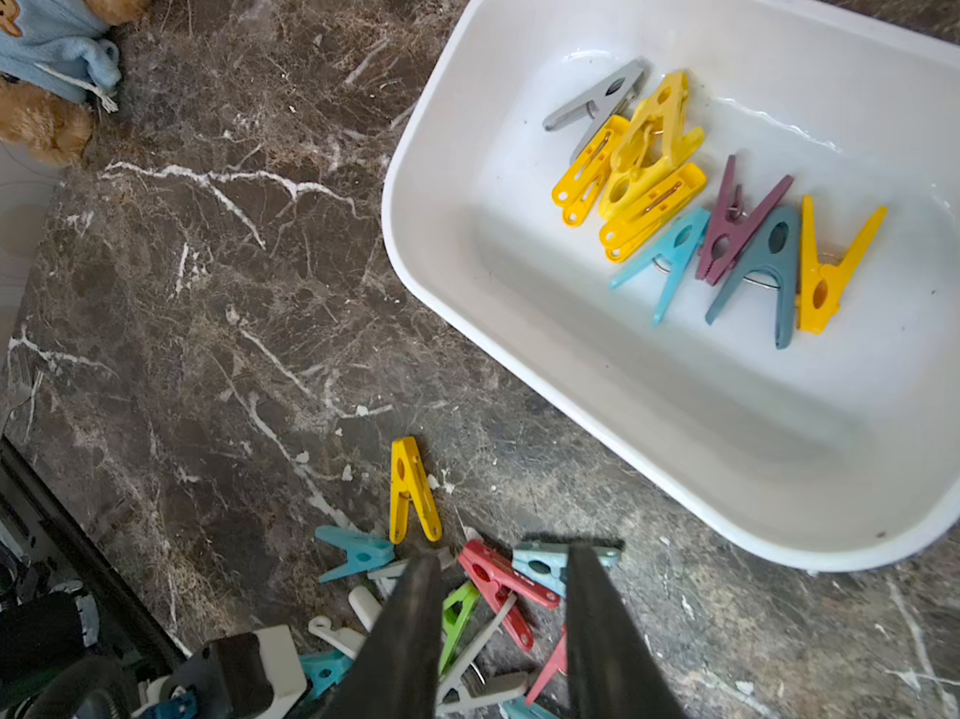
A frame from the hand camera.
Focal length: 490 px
**Horizontally speaking, is the teal clothespin at (679, 242) right of the tool tip? Write 1 for yes and 0 for no.**
1

**Tool tip moves 3 in along its heading. Still short of the yellow clothespin at (824, 279) afterwards? Write 1 for yes and 0 for no.**
1

**How far sideways must you move the gripper to be aligned with the yellow clothespin at (824, 279)?**
I'd say 5.3 in to the right.

**How far away does the teal clothespin at (679, 242) sit from the point where this was shot?**
I'd say 9.2 in.

